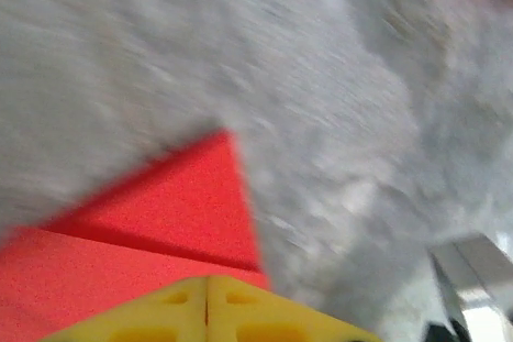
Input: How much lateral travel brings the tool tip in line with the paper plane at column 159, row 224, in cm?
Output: Around 1.3cm left.
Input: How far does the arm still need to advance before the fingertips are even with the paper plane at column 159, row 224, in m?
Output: Roughly 0.040m.
